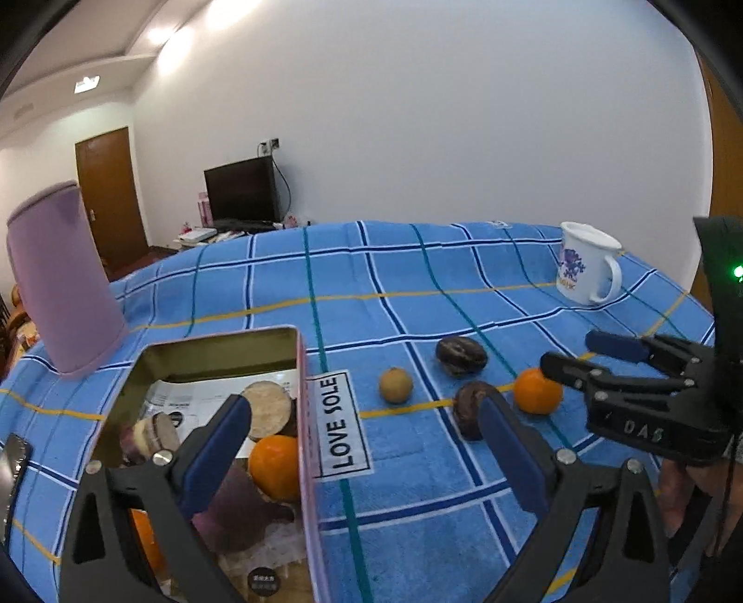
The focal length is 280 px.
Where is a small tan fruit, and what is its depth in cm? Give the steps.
Pixel: (395, 384)
Edge pixels: (396, 367), (396, 404)
Apparent size = 404 − 367 = 37 px
True size ≈ 2.7 cm
Depth = focal length × true size / apparent size = 280 × 2.7 / 37 = 20.4 cm
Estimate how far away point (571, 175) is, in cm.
84.0
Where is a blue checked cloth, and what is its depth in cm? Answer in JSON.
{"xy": [432, 526], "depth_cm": 12.1}
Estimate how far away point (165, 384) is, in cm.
21.1
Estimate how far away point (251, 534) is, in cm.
10.1
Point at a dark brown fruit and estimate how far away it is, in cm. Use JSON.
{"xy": [460, 355], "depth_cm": 20.6}
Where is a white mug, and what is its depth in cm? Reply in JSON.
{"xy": [589, 252], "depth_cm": 27.0}
